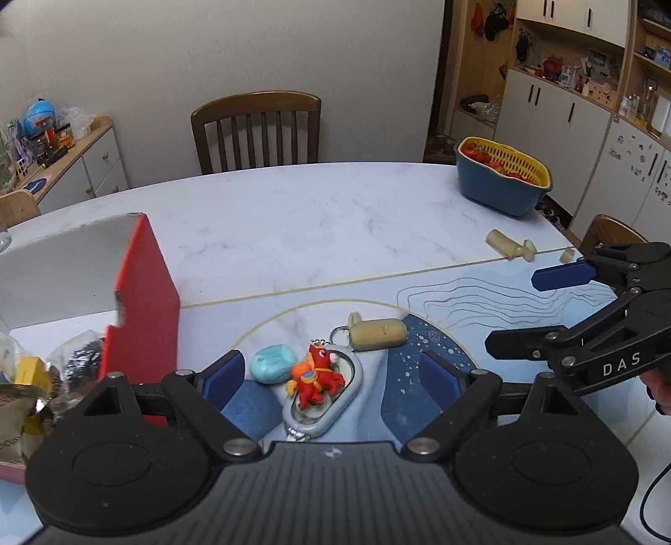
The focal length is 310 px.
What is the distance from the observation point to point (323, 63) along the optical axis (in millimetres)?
944

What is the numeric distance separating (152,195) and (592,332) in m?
0.585

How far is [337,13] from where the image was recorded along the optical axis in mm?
810

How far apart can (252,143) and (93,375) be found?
41.44 inches

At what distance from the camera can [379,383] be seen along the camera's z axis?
24.9cm

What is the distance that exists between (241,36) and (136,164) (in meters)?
0.624

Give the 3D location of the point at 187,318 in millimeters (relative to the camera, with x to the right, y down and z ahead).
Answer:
(-145, 39, 289)

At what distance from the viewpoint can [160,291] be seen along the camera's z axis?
0.244m

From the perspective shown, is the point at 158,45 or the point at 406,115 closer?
the point at 158,45

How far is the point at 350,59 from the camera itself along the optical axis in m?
0.954

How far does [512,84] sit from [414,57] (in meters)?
1.480

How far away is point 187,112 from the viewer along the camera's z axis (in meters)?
0.933

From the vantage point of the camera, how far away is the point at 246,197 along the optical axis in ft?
1.486

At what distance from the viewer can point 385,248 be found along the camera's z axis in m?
0.377

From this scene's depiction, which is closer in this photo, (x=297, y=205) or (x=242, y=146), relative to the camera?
(x=297, y=205)

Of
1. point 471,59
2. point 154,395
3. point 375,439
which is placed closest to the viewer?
point 154,395

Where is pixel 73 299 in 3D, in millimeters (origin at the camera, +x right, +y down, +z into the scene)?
(-284, 23, 257)

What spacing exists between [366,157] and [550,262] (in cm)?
103.4

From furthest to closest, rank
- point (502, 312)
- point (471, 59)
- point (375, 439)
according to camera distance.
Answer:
point (471, 59), point (502, 312), point (375, 439)

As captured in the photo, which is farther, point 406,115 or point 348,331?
point 406,115

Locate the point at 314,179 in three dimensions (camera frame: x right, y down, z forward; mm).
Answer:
(-28, -164, 498)

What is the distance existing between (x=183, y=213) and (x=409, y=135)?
1122 mm

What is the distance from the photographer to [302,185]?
48.1 centimetres
